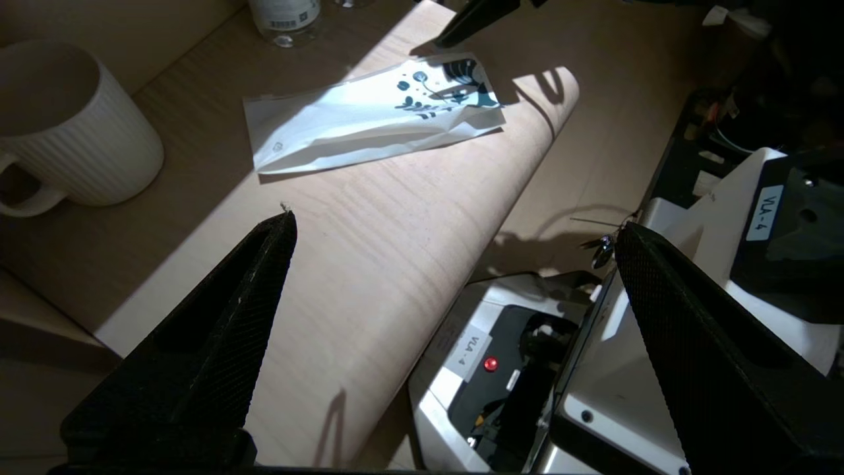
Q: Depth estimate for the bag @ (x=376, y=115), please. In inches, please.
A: 16.6 inches
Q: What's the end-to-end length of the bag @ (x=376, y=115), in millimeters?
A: 245 millimeters
